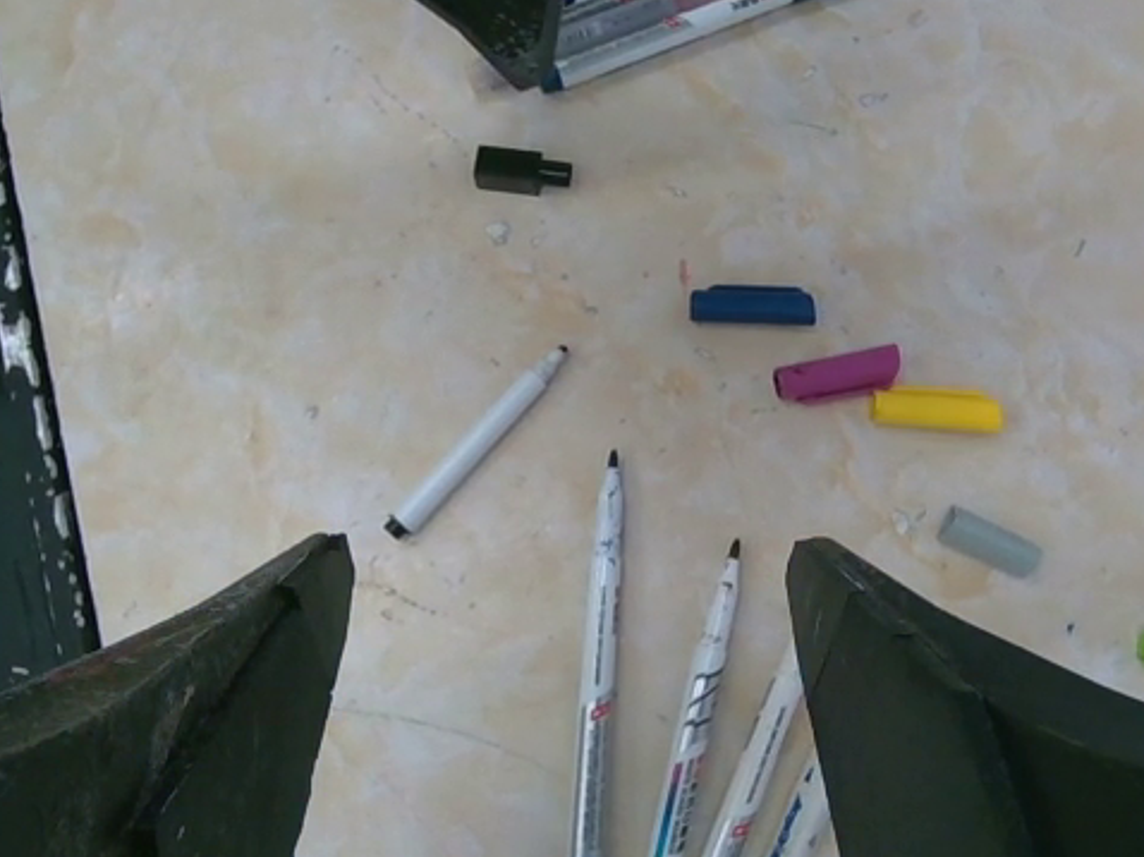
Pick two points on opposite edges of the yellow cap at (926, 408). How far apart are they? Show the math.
True span ~ 4.3 cm
Opposite edges: (872, 405), (1004, 414)
Span in pixels = sqrt((1004 - 872)**2 + (414 - 405)**2) = 132 px
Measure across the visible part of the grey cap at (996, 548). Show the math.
True span ~ 3.3 cm
Opposite edges: (944, 522), (1036, 568)
Span in pixels = sqrt((1036 - 944)**2 + (568 - 522)**2) = 103 px
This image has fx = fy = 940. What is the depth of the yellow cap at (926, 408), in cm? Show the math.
Depth = focal length * true span / span in pixels = 940 * 4.3 / 132 = 30.6 cm
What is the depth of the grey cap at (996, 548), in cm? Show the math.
Depth = focal length * true span / span in pixels = 940 * 3.3 / 103 = 30.1 cm
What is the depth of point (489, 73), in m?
0.348
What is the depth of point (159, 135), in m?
0.345
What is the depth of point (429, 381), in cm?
32.3
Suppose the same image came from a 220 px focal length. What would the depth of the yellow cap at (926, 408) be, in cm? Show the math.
Depth = focal length * true span / span in pixels = 220 * 4.3 / 132 = 7.2 cm
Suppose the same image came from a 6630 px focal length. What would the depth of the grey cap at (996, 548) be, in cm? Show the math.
Depth = focal length * true span / span in pixels = 6630 * 3.3 / 103 = 212.4 cm
